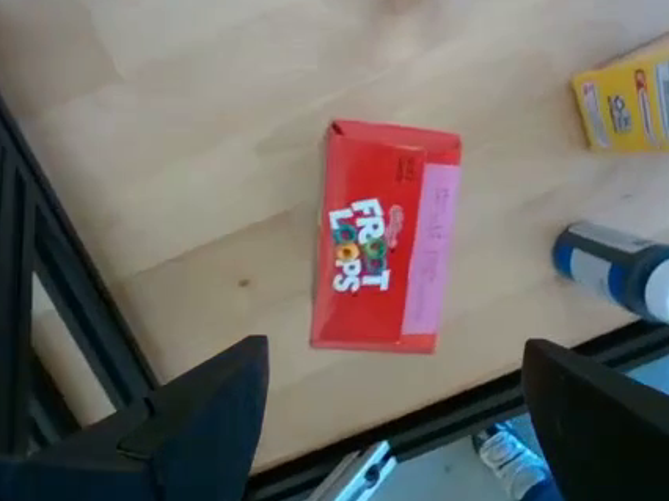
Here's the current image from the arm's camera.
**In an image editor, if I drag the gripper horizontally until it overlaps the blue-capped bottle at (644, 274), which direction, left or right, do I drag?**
right

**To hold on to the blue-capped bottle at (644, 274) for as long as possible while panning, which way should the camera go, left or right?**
right

